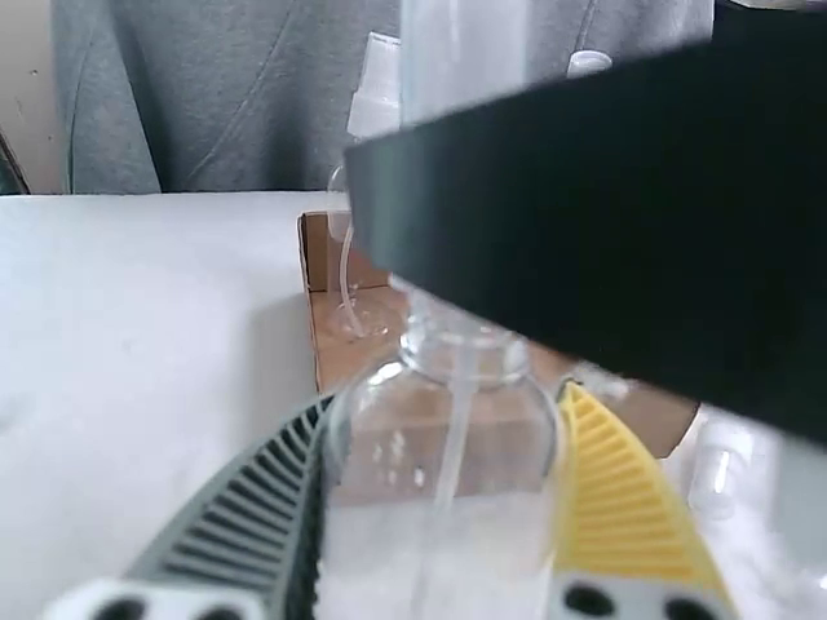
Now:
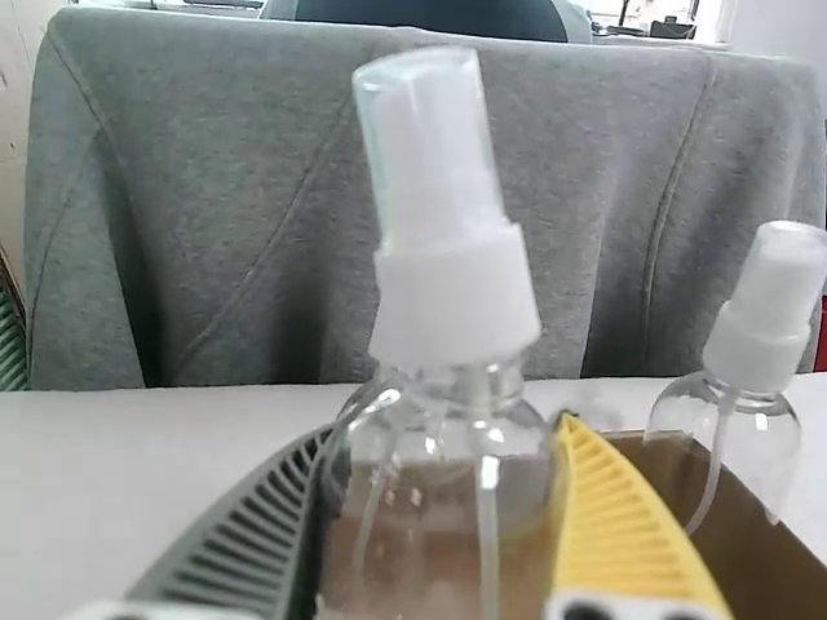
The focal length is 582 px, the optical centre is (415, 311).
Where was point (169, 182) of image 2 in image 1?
[174, 23]
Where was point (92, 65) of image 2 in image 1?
out of view
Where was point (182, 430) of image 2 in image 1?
[208, 219]
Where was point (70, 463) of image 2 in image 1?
[130, 238]
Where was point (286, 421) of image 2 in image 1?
[284, 213]
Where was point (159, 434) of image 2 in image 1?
[191, 221]
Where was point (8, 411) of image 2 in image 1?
[70, 208]
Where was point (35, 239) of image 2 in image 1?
[69, 72]
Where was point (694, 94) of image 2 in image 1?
out of view
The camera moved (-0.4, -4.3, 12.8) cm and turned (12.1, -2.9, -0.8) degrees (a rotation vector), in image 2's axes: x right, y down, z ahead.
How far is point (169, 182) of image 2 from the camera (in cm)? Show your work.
Same point in image 1: (174, 23)
Lens distortion: small
With the camera's turn undone = (174, 23) rotated by (-12.1, 2.9, 0.8) degrees = (227, 164)
Shift in x = 227 - 169 = 58 px
Pixels from centre = 227 - 415 = -188 px
Depth = (focal length * move right - pixels from centre * move ahead) / shift = (582 * (-0.4) - (-188) * 12.8) / 58 = (-232.8 - (-2406.4)) / 58 = 2173.6 / 58 = 37.5 cm
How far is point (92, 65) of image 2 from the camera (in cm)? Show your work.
Same point in image 1: out of view, so can't triangulate
Depth ≈ 33.3 cm
